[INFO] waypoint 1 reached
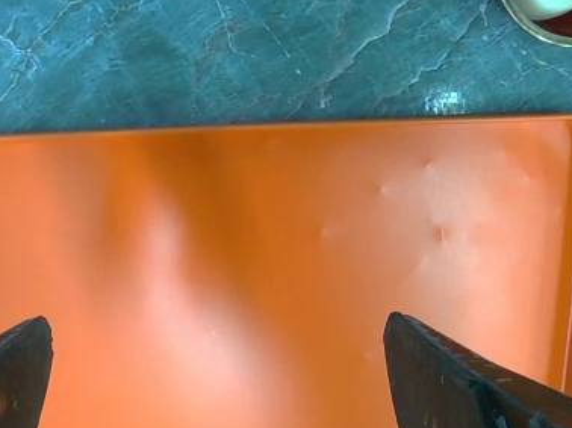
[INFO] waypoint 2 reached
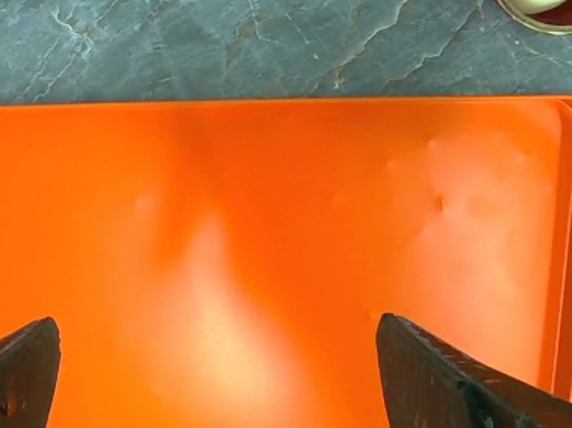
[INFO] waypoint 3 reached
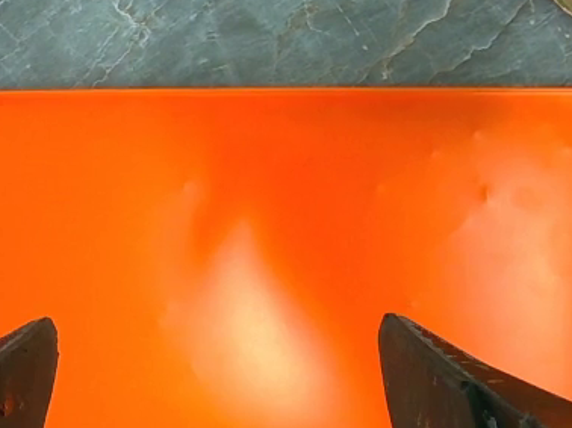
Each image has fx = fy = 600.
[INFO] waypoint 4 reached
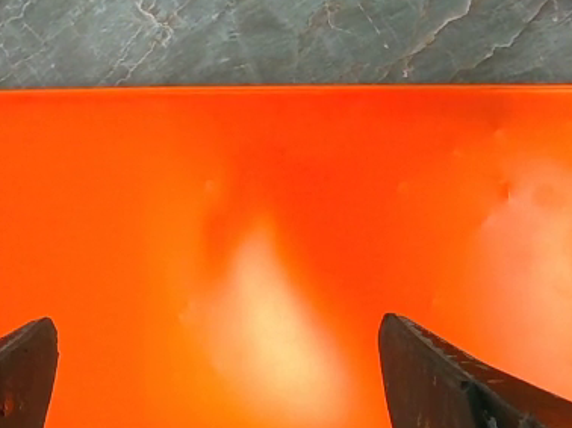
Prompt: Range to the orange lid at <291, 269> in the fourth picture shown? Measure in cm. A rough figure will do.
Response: 28

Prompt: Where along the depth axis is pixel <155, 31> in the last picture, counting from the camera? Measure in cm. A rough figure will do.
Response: 27

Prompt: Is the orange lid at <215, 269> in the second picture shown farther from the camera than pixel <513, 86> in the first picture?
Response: Yes.

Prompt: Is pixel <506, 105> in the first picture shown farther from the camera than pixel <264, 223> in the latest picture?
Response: No.

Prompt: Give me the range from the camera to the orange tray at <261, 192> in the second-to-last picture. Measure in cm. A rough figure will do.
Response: 27

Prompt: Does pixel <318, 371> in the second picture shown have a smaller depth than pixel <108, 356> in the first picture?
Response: No.

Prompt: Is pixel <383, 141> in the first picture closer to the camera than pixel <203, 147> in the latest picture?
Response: Yes.

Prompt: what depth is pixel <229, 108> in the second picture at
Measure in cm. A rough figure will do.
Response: 25

